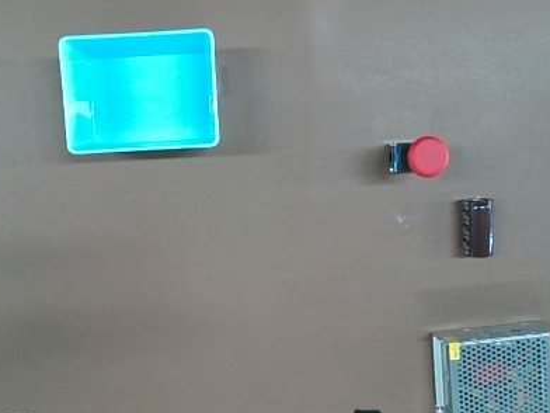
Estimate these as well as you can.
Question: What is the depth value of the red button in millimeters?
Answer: Roughly 506mm from the viewpoint.

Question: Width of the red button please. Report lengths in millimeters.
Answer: Around 38mm across.

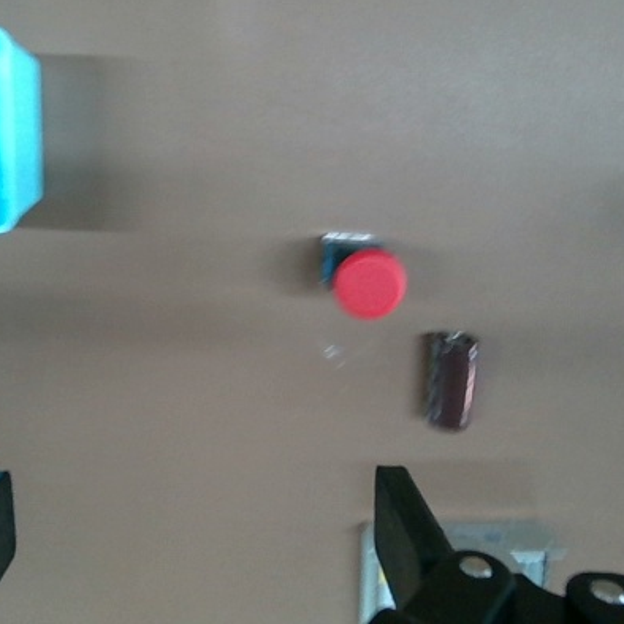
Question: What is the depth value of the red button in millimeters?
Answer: Roughly 330mm from the viewpoint.

